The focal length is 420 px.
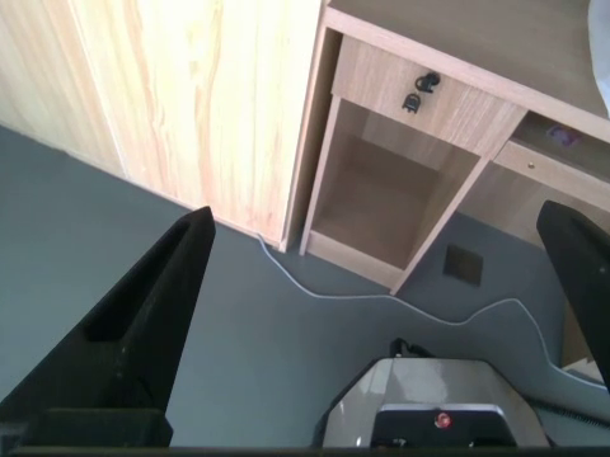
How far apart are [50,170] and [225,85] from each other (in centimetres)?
71.2

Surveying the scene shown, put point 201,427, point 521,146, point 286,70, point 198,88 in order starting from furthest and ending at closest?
point 201,427, point 198,88, point 286,70, point 521,146

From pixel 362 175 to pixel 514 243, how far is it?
54.5 centimetres

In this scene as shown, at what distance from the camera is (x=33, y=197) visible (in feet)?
3.768

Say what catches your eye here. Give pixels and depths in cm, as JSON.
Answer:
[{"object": "grey floor", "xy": [95, 241], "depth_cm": 110.6}]

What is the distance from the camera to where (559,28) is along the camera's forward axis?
0.673 m

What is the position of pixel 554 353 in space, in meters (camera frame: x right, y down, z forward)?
(0.691, 0.348, 1.095)

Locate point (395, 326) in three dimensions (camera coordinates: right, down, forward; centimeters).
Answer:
(24.1, 26.4, 108.4)

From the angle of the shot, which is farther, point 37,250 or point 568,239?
point 37,250

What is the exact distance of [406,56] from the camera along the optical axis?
593mm

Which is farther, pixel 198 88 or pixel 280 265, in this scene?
pixel 280 265

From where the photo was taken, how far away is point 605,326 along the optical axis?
95mm

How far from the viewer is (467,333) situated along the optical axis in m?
1.098

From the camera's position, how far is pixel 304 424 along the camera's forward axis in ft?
3.050

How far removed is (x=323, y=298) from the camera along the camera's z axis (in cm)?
110.3

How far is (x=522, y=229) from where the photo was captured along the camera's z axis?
1.275 m

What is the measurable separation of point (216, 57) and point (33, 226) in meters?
0.715

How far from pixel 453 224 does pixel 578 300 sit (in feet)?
4.115
